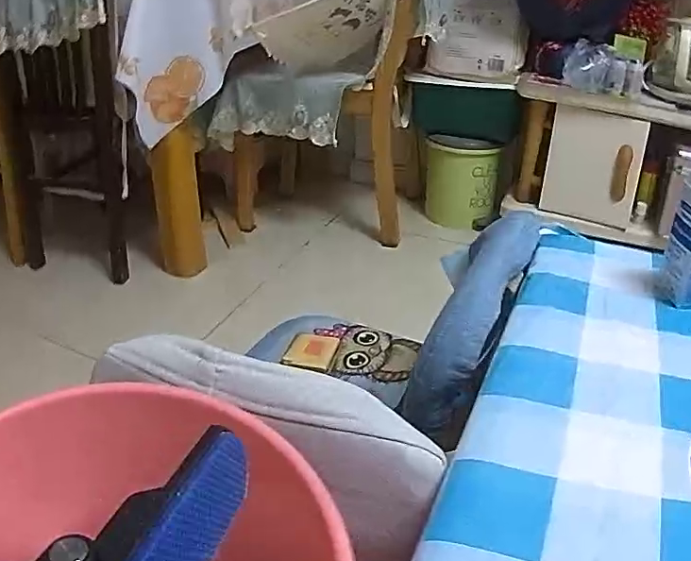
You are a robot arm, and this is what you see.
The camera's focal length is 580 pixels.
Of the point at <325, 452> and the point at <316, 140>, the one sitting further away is the point at <316, 140>.
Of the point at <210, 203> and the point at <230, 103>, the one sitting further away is the point at <210, 203>.
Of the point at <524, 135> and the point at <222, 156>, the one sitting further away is the point at <222, 156>.
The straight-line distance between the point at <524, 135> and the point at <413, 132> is 34 centimetres.
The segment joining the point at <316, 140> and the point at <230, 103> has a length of 24 centimetres.
